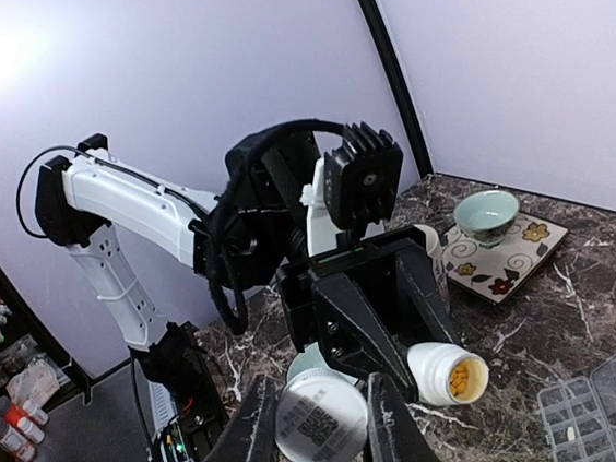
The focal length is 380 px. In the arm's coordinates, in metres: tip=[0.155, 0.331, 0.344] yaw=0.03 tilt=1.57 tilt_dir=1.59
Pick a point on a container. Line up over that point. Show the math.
Container: at (603, 407)
Spot straight below the gripper: (320, 390)
Gap right in the picture ≈ 0.208 m
Gap up in the picture ≈ 0.101 m, after correcting for the viewing angle (in raw pixels, the point is below the landing spot)
Picture right, in the arm's axes = (cos(yaw), sin(yaw)) = (cos(0.03), sin(0.03)) = (1.000, 0.030)
Picture up, in the arm's axes = (-sin(yaw), cos(yaw)) = (-0.030, 1.000)
Move = gap right × picture right + gap up × picture up = 0.208 × (1.000, 0.030) + 0.101 × (-0.030, 1.000) = (0.205, 0.107) m
Target = tip + move = (0.155, 0.331) + (0.205, 0.107) = (0.360, 0.438) m
Length of the move = √(0.205² + 0.107²) = 0.231 m
Lined up before moving (within 0.02 m)? 0.231 ≥ 0.02, so no
